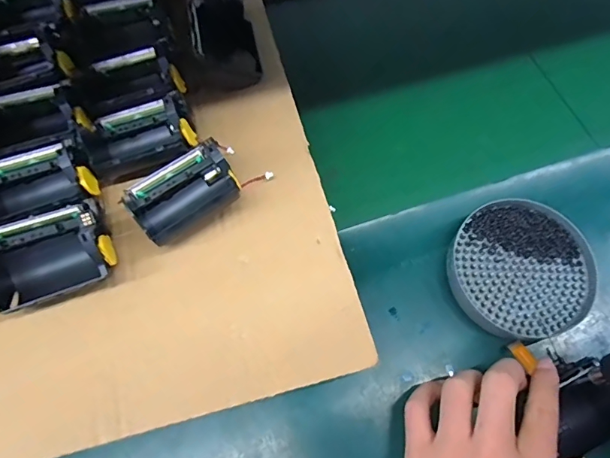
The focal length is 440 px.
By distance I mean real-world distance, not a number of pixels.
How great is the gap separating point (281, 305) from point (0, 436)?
172 millimetres

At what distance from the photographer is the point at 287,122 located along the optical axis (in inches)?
13.98

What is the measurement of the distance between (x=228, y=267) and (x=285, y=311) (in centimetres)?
5.0

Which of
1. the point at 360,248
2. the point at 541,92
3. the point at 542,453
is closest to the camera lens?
the point at 542,453

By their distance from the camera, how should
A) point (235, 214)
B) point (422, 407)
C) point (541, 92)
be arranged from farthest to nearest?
1. point (541, 92)
2. point (235, 214)
3. point (422, 407)

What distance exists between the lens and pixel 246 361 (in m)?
0.266

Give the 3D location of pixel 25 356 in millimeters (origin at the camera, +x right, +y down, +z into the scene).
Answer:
(-171, 79, 276)

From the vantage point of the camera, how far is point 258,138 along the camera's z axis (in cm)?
34.7

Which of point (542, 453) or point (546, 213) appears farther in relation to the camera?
point (546, 213)

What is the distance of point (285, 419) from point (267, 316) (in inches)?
3.35

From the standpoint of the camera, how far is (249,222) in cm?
31.6

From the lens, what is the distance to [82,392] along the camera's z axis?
26.4 centimetres

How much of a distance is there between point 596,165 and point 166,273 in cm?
38.0

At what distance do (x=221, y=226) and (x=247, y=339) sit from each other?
0.085 meters

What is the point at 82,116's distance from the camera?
32.6 cm

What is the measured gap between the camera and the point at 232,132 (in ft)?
1.145

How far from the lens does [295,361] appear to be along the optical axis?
265 millimetres

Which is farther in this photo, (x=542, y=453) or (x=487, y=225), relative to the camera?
(x=487, y=225)

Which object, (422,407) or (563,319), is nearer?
(422,407)

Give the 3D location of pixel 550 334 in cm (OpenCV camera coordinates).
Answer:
(18.8, 8.0, 31.8)

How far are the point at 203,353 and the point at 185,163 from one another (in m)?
0.131

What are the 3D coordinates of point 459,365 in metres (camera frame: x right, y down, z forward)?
(0.118, 0.105, 0.321)

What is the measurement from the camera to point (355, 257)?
34.9cm
